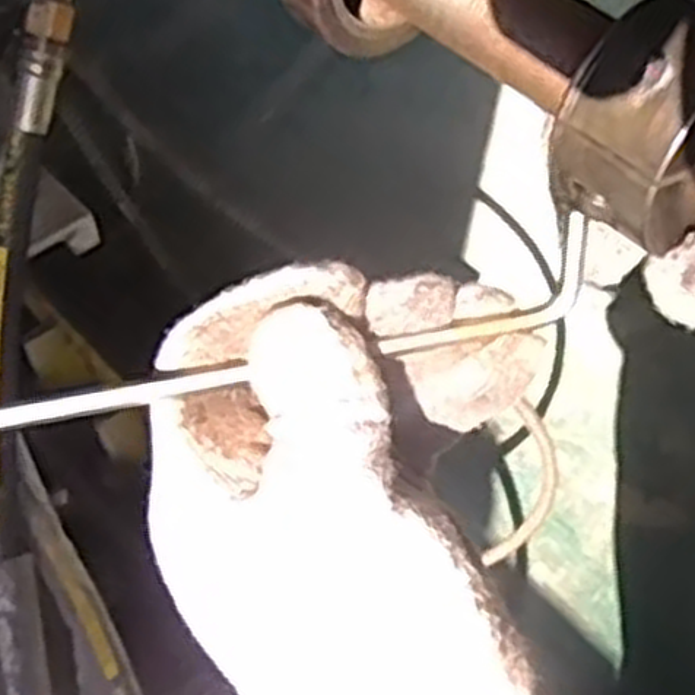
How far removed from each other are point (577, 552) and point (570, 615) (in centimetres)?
9.5

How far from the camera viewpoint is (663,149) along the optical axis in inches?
10.89

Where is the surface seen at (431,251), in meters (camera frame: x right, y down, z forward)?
(0.091, -0.103, 1.204)

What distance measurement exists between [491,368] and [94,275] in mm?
880

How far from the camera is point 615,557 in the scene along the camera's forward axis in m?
1.527

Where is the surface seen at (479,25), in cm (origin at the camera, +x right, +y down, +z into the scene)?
(3.9, -9.4, 32.8)

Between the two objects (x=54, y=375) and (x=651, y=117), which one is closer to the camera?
(x=651, y=117)

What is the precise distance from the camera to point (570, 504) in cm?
159.6

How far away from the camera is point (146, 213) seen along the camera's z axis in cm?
135.9

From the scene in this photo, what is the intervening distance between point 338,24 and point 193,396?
137 mm

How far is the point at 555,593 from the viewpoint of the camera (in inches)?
59.59

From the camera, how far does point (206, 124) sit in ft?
3.741

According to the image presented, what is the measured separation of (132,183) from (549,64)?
1.101 metres

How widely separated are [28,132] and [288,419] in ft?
1.232

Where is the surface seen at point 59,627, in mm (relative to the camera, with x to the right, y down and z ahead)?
(-163, 159, 630)

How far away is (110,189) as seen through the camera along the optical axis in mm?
1304

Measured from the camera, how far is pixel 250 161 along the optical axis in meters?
1.157

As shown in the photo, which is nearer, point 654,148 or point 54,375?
point 654,148

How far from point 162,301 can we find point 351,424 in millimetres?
937

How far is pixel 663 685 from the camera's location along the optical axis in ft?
4.751
